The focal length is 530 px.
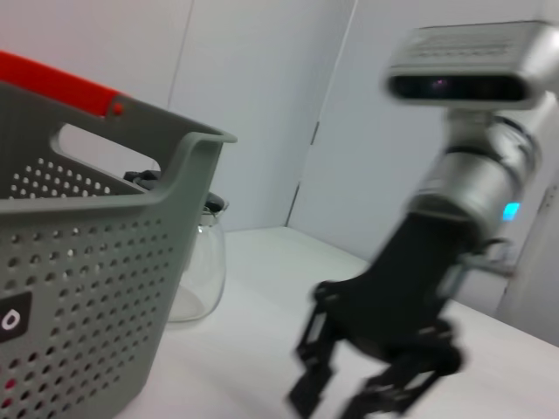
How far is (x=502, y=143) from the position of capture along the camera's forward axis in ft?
1.213

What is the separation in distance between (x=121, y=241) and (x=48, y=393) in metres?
0.083

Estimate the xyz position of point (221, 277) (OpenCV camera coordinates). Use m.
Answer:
(-0.052, 0.064, 0.527)

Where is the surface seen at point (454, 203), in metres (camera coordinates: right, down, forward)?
(0.120, -0.006, 0.355)

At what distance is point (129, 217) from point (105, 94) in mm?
180

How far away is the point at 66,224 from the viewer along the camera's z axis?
0.238 m

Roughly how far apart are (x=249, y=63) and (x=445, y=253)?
1.636ft

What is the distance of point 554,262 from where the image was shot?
2.779 feet

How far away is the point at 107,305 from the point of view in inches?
11.36

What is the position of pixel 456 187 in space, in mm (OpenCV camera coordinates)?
(123, -17, 362)

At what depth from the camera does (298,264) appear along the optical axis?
0.814 meters

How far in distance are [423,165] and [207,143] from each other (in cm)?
67.6

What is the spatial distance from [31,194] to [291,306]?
319mm

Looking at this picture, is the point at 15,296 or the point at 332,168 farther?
the point at 332,168

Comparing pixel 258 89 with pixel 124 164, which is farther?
pixel 258 89

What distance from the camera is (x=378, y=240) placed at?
96.2 cm

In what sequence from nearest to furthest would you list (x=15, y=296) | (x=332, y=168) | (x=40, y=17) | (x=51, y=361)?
(x=15, y=296)
(x=51, y=361)
(x=40, y=17)
(x=332, y=168)

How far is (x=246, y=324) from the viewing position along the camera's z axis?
550 millimetres

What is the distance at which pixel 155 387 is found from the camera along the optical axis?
39.8 centimetres

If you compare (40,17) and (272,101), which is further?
(272,101)

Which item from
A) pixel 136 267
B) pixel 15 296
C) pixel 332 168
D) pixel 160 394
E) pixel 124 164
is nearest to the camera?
pixel 15 296

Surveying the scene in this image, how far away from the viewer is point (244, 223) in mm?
903

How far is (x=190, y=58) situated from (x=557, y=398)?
0.587m
